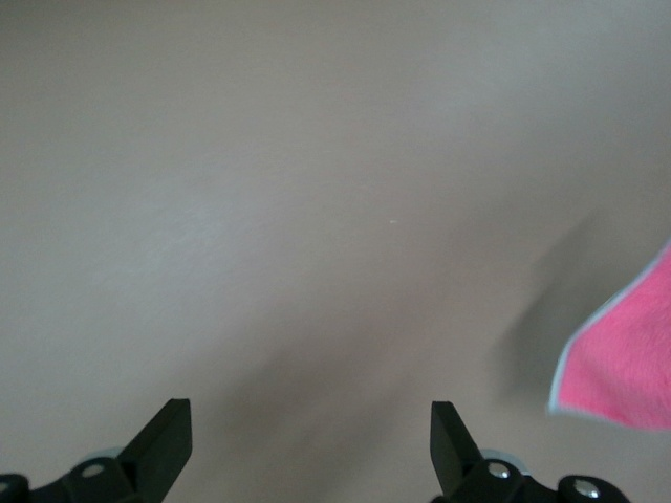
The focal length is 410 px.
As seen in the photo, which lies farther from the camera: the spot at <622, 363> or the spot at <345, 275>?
the spot at <345, 275>
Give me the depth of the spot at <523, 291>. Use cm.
Estimated at 41 centimeters.
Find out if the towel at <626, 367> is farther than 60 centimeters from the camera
no
